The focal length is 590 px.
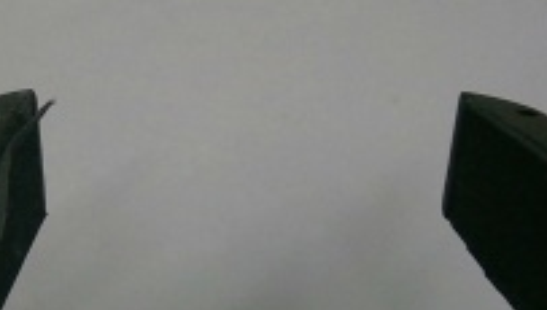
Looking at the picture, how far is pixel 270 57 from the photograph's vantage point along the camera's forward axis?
190 millimetres

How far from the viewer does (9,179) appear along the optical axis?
0.261 ft

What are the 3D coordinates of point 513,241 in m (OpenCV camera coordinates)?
(0.034, 0.012, 0.090)

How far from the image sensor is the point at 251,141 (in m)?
0.17

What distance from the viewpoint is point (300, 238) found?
15.2 cm

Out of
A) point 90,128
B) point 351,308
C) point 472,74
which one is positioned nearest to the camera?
point 351,308

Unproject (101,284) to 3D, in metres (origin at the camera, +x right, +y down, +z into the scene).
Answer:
(-0.042, 0.031, 0.140)

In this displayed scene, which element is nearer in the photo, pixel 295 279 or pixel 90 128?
pixel 295 279

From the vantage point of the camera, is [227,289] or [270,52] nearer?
[227,289]

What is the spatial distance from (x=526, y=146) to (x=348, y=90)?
99mm

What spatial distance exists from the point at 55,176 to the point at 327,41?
0.319 ft

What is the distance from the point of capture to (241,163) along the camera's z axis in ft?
0.54

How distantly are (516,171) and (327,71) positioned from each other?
105mm

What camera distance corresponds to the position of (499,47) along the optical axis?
19.8 cm

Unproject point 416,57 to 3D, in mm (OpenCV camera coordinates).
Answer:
(45, -31, 193)

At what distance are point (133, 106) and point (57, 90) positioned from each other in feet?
0.08

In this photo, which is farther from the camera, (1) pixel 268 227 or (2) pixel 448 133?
(2) pixel 448 133

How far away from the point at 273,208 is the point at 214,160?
0.02 m

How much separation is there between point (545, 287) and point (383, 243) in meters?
0.07

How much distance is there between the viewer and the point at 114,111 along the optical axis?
17.3 centimetres

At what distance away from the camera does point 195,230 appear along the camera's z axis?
0.495 feet

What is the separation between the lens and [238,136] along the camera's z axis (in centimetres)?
17.0

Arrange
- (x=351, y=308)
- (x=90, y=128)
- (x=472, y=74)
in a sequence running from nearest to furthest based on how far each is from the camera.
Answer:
1. (x=351, y=308)
2. (x=90, y=128)
3. (x=472, y=74)
